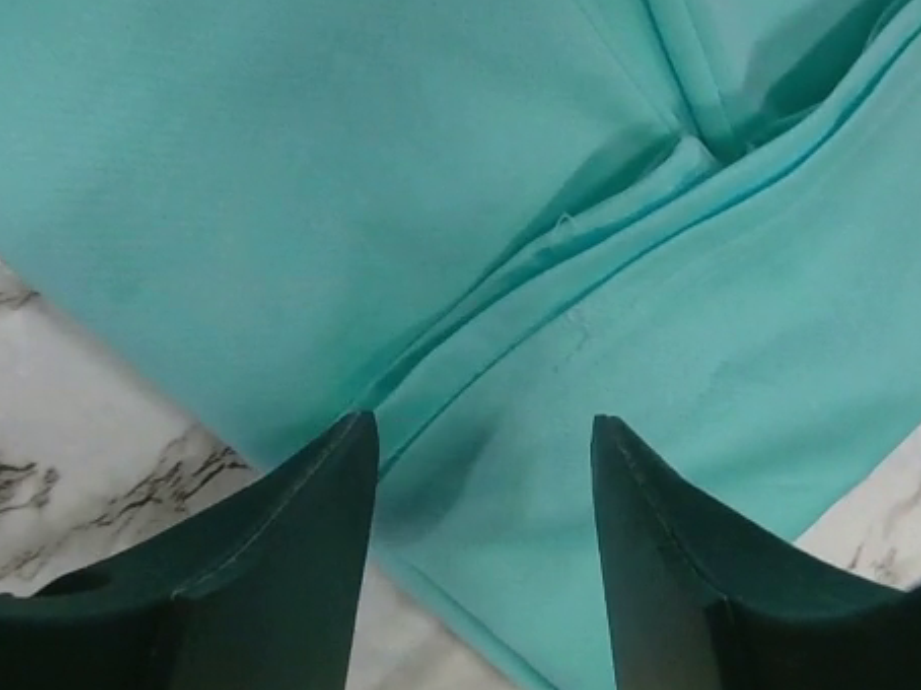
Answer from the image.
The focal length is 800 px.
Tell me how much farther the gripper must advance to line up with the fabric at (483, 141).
0.057 metres.
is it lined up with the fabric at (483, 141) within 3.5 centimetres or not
Yes.
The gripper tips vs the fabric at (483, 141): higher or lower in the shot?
Lower.
